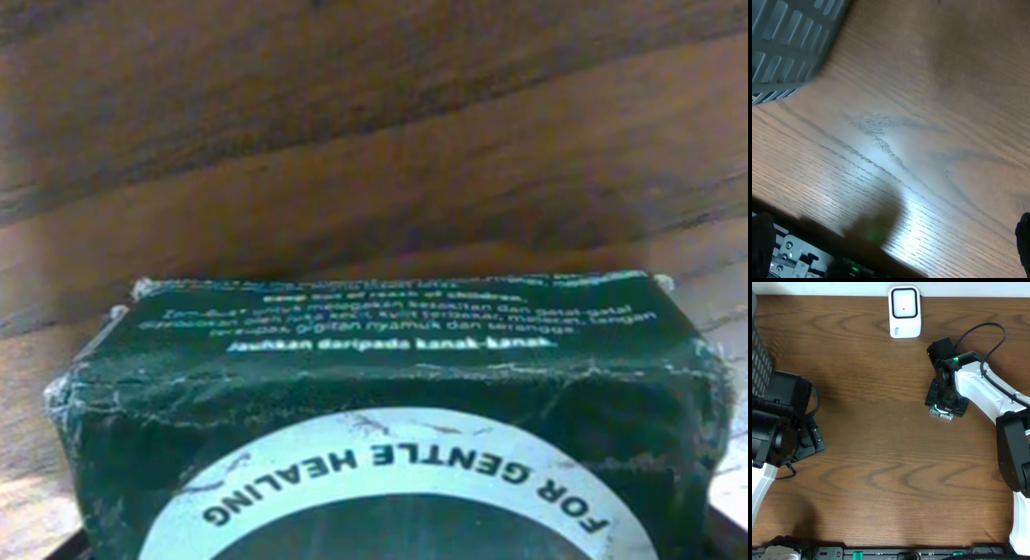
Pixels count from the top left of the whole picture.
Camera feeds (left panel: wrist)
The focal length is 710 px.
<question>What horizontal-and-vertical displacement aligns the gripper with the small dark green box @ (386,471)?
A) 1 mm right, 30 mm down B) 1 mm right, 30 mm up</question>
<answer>B</answer>
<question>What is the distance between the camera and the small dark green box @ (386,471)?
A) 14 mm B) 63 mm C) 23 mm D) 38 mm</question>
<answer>B</answer>
